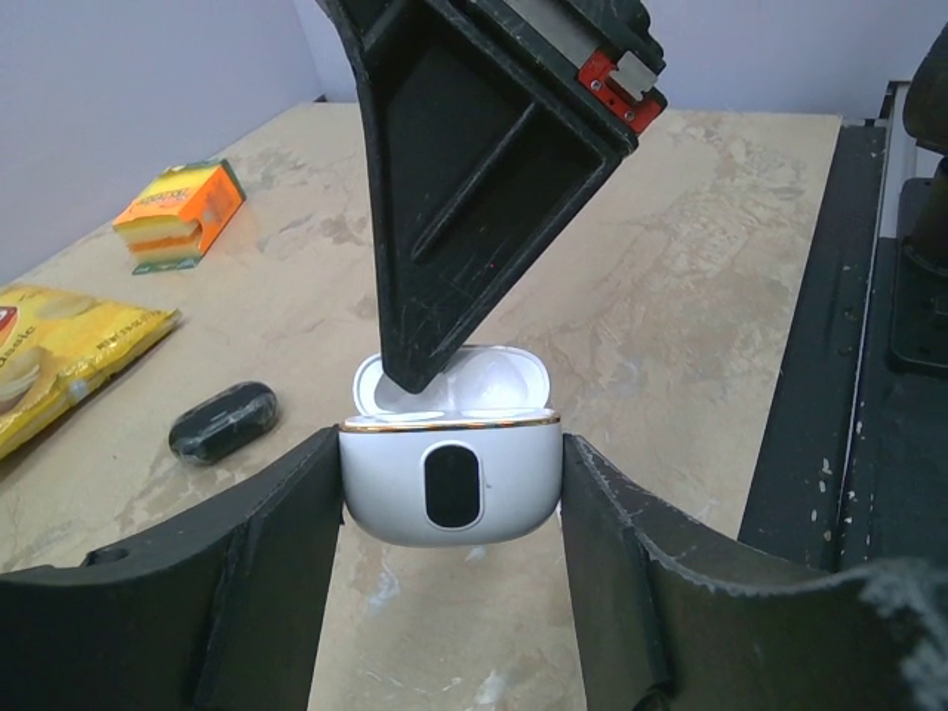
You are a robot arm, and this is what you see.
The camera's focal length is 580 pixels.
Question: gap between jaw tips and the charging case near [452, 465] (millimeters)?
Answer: 19 millimeters away.

